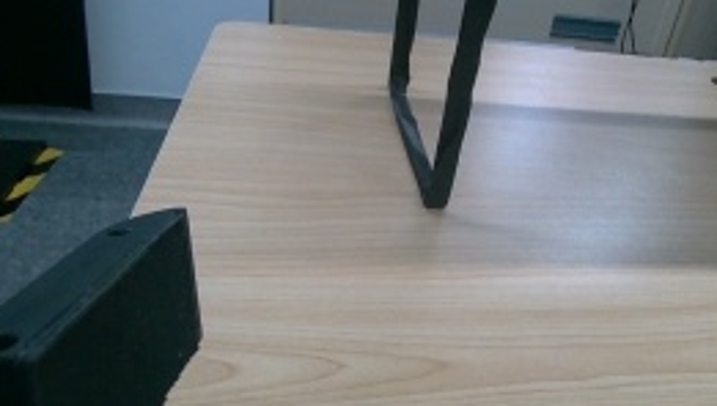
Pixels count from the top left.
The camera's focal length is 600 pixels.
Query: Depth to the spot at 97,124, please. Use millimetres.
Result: 1720
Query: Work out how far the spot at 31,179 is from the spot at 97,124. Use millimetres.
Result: 319
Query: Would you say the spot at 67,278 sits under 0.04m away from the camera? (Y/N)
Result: N
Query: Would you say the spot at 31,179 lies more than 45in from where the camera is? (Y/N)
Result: Y
